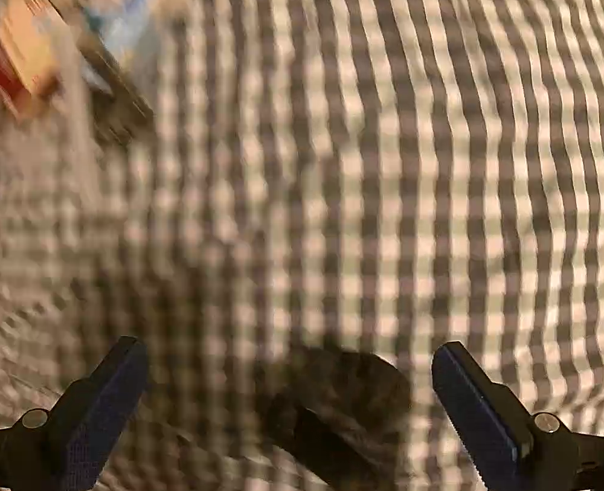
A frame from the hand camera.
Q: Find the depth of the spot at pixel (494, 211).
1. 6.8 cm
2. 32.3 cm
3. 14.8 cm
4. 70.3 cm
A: 3.
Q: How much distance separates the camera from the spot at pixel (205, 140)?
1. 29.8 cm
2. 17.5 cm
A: 2.
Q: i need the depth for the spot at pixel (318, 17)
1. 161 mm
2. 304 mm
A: 1.
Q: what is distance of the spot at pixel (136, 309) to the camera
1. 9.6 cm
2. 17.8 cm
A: 2.
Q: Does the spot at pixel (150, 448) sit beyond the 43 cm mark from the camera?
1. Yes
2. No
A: 2.
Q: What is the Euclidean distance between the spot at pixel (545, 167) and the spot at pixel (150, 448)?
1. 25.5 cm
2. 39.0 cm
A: 1.
